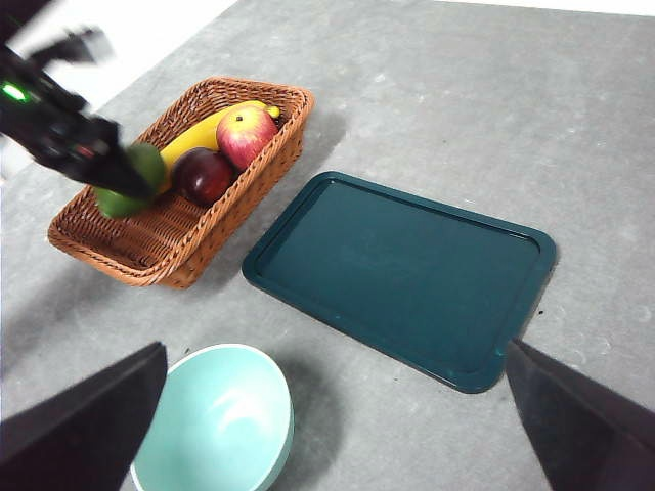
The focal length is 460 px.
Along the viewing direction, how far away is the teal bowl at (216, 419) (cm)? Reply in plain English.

It's 37.9 centimetres away.

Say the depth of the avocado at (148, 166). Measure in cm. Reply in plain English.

Looks like 47.9 centimetres.

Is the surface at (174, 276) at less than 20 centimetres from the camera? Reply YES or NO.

NO.

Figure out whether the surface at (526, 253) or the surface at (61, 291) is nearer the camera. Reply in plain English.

The surface at (526, 253) is closer to the camera.

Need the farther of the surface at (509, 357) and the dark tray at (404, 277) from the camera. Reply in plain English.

The dark tray at (404, 277) is the farther one.

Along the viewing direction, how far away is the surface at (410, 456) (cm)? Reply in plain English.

Around 33.1 centimetres.

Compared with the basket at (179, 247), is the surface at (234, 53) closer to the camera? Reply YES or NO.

NO.

